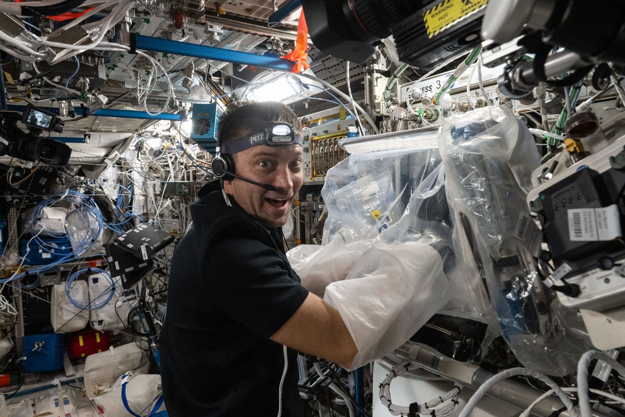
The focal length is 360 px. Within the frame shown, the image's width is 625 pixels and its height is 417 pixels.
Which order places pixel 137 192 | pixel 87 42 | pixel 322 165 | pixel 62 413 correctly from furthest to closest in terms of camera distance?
pixel 137 192 > pixel 62 413 > pixel 322 165 > pixel 87 42

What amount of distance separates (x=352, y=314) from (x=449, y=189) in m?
0.46

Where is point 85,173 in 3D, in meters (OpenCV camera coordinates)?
(-3.53, -0.54, 5.58)

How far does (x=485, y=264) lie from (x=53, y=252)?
576 centimetres

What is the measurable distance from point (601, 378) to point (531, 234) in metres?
0.47

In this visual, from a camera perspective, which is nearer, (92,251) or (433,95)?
(433,95)

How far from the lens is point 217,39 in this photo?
1.99 meters

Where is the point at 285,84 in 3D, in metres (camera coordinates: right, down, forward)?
(-0.19, -0.88, 2.55)

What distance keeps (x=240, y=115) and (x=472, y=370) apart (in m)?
1.21

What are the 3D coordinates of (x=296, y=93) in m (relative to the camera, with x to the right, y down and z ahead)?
(-0.12, -0.84, 2.62)

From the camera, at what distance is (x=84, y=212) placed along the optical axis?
17.4 feet

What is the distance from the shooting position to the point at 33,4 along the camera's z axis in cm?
127

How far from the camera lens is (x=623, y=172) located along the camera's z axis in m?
0.60

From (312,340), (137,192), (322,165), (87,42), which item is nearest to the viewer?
(312,340)

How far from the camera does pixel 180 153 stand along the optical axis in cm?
497

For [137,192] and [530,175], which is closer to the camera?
[530,175]

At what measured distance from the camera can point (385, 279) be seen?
109 cm

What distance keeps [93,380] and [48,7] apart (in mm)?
4310

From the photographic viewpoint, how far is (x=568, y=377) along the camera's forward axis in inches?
51.1

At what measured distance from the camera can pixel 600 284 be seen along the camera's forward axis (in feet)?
2.14

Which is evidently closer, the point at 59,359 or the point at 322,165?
the point at 322,165

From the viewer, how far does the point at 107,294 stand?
522cm

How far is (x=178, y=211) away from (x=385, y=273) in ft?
15.2
